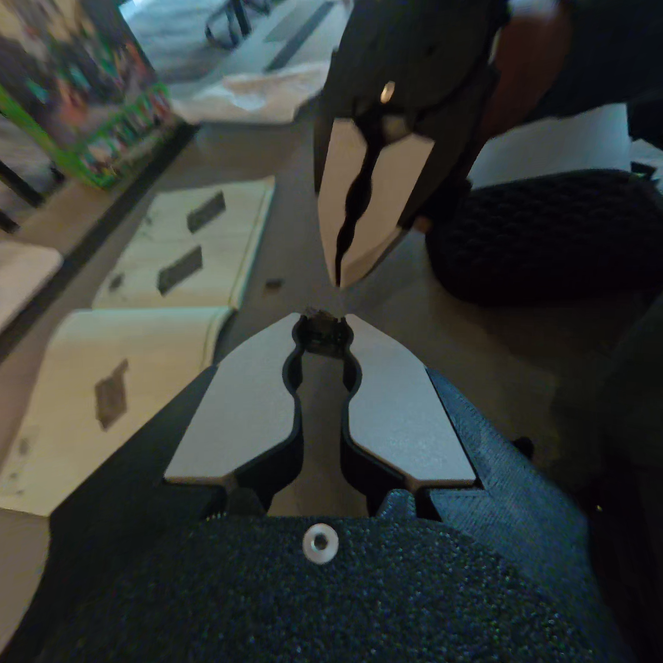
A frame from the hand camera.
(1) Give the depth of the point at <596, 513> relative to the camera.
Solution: around 6.5 inches
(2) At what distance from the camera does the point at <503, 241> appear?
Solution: around 10.0 inches
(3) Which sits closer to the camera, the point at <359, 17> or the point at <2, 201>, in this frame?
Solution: the point at <359, 17>
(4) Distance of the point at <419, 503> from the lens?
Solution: around 2.5 inches
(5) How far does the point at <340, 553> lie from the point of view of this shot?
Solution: around 1.9 inches
